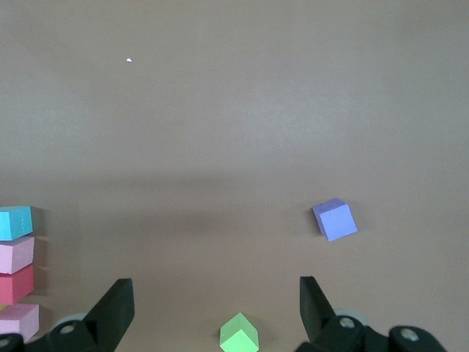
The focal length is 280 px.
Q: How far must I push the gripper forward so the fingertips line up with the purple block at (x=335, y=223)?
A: 14.9 inches ahead.
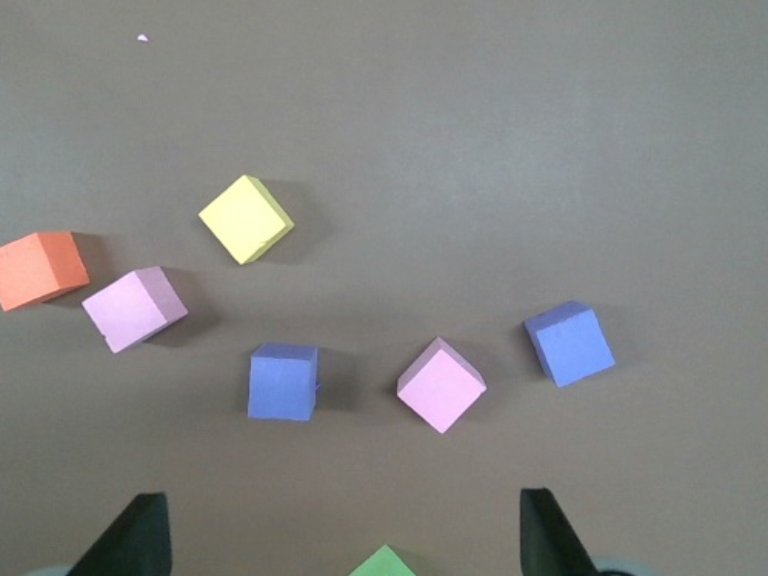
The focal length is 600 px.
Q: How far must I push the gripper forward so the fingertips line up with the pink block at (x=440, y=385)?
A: 15.7 inches ahead.
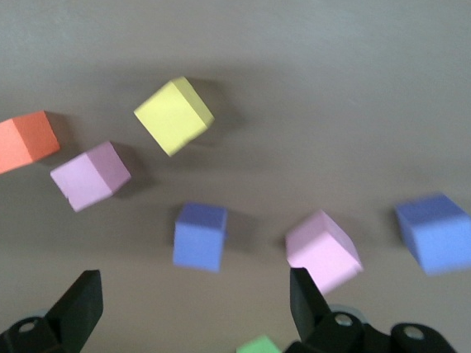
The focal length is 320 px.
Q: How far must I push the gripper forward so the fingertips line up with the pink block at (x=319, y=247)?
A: 8.0 inches ahead.
